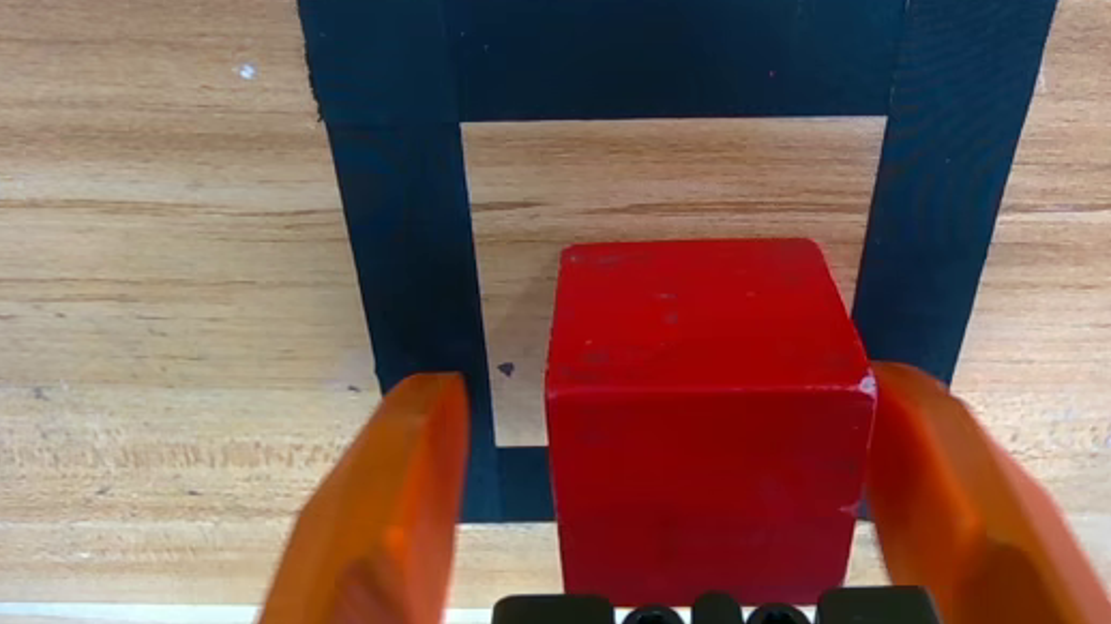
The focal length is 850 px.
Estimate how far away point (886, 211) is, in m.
0.130
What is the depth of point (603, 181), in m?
0.128
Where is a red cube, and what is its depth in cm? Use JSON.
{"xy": [710, 408], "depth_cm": 10.2}
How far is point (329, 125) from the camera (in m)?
0.124
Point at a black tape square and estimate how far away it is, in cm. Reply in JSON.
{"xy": [661, 43], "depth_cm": 11.7}
